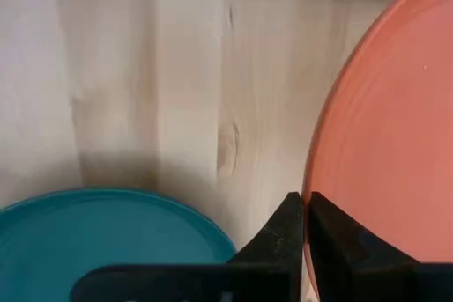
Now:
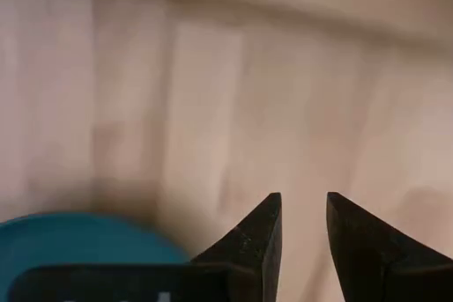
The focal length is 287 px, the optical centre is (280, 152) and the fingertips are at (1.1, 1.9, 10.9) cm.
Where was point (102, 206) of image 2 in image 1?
[96, 178]
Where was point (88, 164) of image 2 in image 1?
[70, 137]
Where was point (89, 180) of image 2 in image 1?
[74, 153]
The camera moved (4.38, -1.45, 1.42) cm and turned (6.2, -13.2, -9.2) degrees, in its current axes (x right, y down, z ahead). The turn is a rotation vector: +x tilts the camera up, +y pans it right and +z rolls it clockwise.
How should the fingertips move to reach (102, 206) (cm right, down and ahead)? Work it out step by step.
Same point in image 1: (96, 178)
Lens distortion: small
With the camera's turn undone = (96, 178) rotated by (-6.2, 13.2, 9.2) degrees = (173, 183)
Parallax in x = 173 − 102 = 71 px
Pixels from centre = 173 − 280 = -107 px
Depth = (focal length × move right − pixels from centre × move ahead) ÷ parallax = (287 × 4.38 − (-107) × 1.42) ÷ 71 = (1257.06 − (-151.94)) ÷ 71 = 1409 ÷ 71 = 19.8 cm
Right of the camera = (x − centre x) × depth ÷ focal length = (102 − 280) × 19.8 ÷ 287 = -12.3 cm
Down from the camera = (y − centre y) × depth ÷ focal length = (206 − 152) × 19.8 ÷ 287 = 3.7 cm
From the fingertips = (right, down, depth) − fingertips = (-12.3, 3.7, 19.8) − (1.1, 1.9, 10.9) = (-13.4, 1.8, 8.9) cm
Between the fingers? no
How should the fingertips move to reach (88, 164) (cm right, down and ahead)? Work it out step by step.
Same point in image 1: (70, 137)
Lens distortion: small
With the camera's turn undone = (70, 137) rotated by (-6.2, 13.2, 9.2) degrees = (161, 144)
Parallax in x = 161 − 88 = 73 px
Pixels from centre = 161 − 280 = -119 px
Depth = (focal length × move right − pixels from centre × move ahead) ÷ parallax = (287 × 4.38 − (-119) × 1.42) ÷ 73 = (1257.06 − (-168.98)) ÷ 73 = 1426.04 ÷ 73 = 19.5 cm
Right of the camera = (x − centre x) × depth ÷ focal length = (88 − 280) × 19.5 ÷ 287 = -13.0 cm
Down from the camera = (y − centre y) × depth ÷ focal length = (164 − 152) × 19.5 ÷ 287 = 0.8 cm
From the fingertips = (right, down, depth) − fingertips = (-13.0, 0.8, 19.5) − (1.1, 1.9, 10.9) = (-14.1, -1.1, 8.6) cm
Between the fingers? no
